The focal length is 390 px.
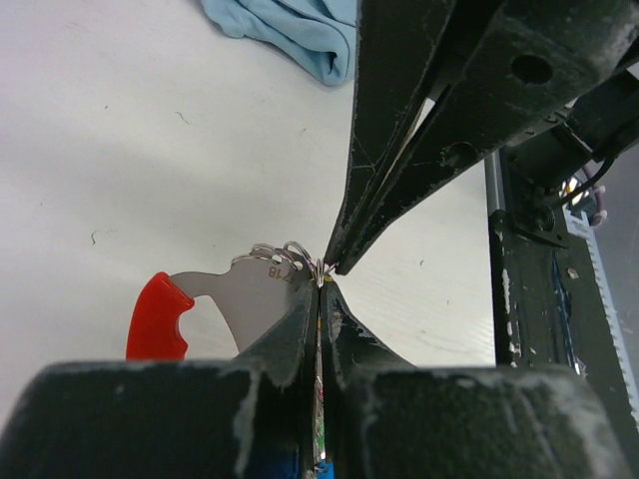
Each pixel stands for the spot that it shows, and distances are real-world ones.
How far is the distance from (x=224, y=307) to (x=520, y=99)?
12.9 centimetres

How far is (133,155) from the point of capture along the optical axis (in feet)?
0.973

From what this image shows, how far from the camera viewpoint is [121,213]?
0.268m

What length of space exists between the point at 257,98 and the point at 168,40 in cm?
10.7

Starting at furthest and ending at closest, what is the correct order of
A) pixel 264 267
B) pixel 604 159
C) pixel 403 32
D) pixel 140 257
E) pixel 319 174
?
1. pixel 604 159
2. pixel 319 174
3. pixel 140 257
4. pixel 264 267
5. pixel 403 32

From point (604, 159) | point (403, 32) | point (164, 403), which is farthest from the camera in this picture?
point (604, 159)

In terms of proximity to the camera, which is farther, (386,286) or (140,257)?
(386,286)

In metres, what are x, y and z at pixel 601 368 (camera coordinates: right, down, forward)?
(0.237, 0.112, 0.331)

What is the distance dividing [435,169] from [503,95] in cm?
3.1

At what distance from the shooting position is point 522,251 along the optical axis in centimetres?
38.2

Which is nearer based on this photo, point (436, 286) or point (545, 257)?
point (436, 286)

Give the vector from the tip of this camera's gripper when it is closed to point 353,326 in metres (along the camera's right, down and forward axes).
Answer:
(0.009, 0.003, -0.051)

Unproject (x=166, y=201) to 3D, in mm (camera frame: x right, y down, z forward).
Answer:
(-117, -28, 284)

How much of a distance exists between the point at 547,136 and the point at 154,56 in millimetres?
399

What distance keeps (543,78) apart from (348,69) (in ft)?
1.230

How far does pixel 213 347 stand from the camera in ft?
0.783

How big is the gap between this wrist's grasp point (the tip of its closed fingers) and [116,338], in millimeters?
146

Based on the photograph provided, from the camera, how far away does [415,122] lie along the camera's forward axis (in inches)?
4.09

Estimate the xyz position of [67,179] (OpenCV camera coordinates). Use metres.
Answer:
(-0.180, -0.041, 0.268)

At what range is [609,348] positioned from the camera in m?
0.347

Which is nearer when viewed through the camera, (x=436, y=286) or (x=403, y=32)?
(x=403, y=32)

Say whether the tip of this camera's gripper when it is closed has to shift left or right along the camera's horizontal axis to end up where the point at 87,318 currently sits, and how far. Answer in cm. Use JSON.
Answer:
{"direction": "left", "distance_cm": 13.7}

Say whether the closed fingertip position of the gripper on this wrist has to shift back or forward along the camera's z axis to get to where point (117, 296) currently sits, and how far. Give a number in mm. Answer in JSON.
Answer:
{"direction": "forward", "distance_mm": 88}

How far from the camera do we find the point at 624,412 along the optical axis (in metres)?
0.312

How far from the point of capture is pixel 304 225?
31.4 cm

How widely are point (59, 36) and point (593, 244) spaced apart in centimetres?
57.0

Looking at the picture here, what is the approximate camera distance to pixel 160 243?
265 mm
